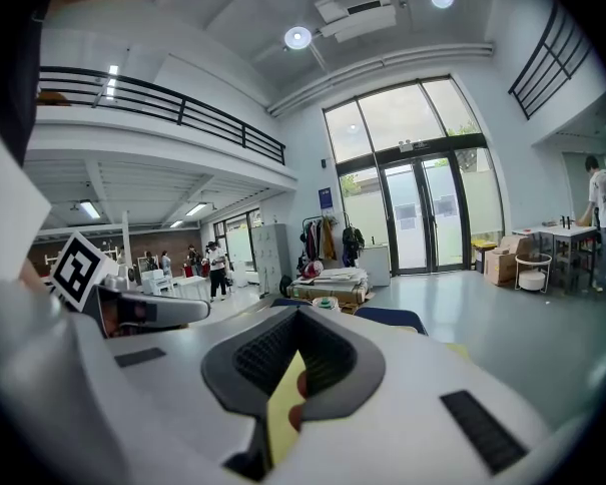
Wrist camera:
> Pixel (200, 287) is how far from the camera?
3.91 meters
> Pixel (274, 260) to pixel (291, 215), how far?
1.21 meters
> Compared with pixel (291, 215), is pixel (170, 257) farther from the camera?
Yes
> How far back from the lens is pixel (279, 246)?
3.73 meters
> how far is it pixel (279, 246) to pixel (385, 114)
4.12 meters
